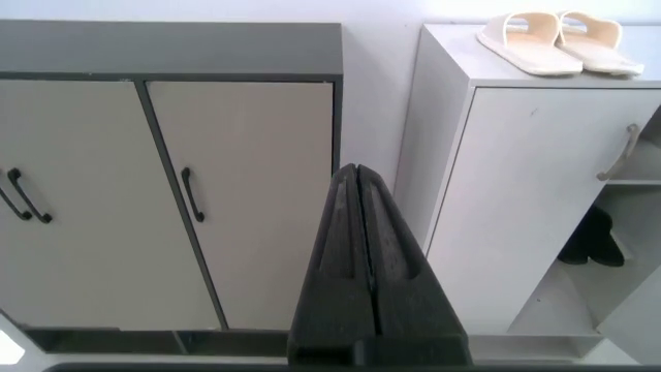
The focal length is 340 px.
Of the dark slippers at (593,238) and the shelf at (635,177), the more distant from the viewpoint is the dark slippers.
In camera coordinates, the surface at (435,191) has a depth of 61.0 cm.
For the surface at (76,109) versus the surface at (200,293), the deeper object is the surface at (200,293).
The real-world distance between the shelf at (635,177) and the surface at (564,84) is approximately 26.1 cm.
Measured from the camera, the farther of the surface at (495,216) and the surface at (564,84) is the surface at (495,216).
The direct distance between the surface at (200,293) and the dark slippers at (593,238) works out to 92.5 cm.
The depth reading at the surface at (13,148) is 54.1 cm.
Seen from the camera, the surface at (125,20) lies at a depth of 70.1 cm.
